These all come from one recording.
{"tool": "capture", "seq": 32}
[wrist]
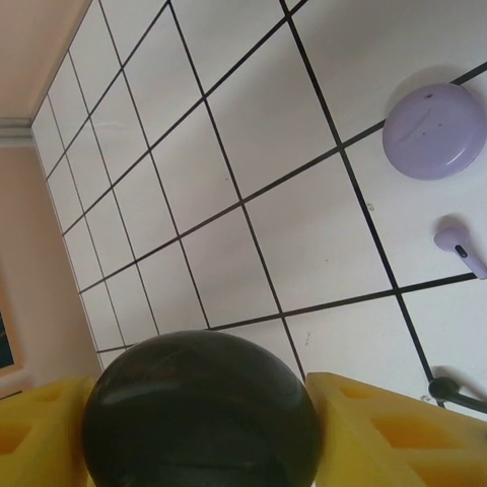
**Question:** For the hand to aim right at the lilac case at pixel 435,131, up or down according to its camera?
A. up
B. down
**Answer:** A. up

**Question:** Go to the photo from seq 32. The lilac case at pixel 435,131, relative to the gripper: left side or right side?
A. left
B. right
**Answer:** B. right

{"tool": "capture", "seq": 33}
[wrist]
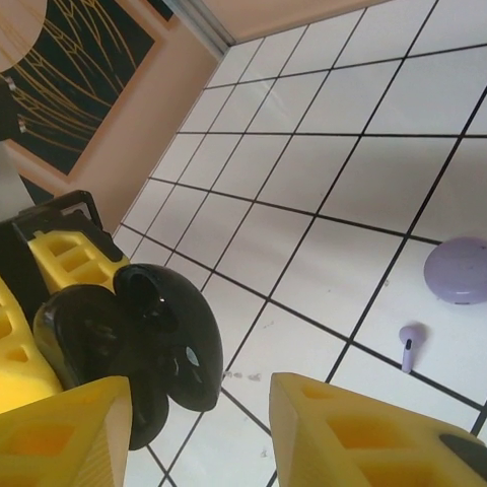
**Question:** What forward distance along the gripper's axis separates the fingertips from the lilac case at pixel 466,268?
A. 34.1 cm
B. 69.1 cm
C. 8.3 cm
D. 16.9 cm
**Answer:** D. 16.9 cm

